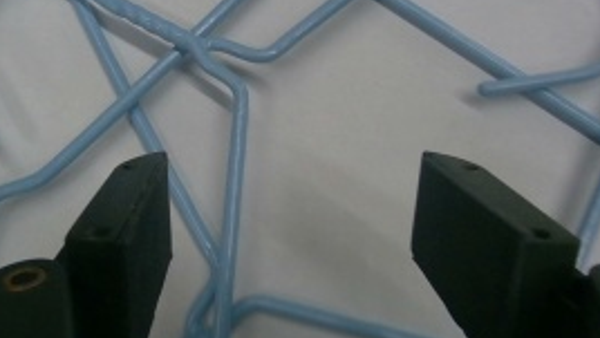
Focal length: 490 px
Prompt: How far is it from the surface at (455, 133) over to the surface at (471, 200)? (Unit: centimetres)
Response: 7.1

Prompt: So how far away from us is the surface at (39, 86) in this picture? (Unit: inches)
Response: 5.8

